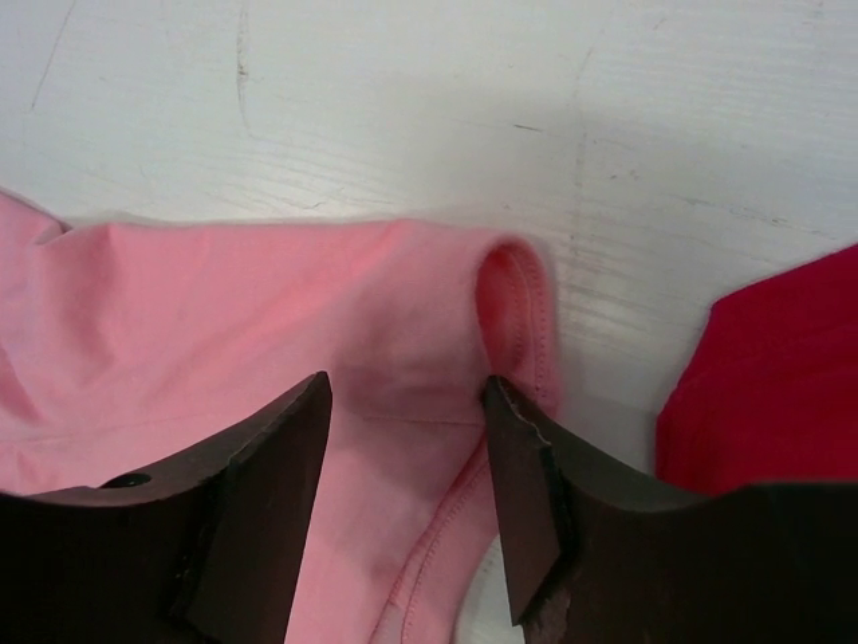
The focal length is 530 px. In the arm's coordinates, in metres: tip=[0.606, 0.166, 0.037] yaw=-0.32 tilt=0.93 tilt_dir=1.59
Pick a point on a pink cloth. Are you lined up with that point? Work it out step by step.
Pink cloth: pixel (148, 336)
Going straight down, the gripper lands at: (409, 387)
Gap right in the image ≈ -0.112 m
Gap up in the image ≈ 0.011 m
Image right, in the arm's axes = (cos(yaw), sin(yaw)) = (cos(-0.32), sin(-0.32)) = (0.949, -0.315)
Image up, in the arm's axes = (-sin(yaw), cos(yaw)) = (0.315, 0.949)
Move = gap right · image right + gap up · image up = -0.112 · (0.949, -0.315) + 0.011 · (0.315, 0.949) = (-0.103, 0.046) m
New position = tip + move = (0.606, 0.166) + (-0.103, 0.046) = (0.503, 0.212) m
Length of the move = √((-0.103)² + 0.046²) = 0.113 m
Lined up (within 0.02 m)? 0.113 ≥ 0.02, so no
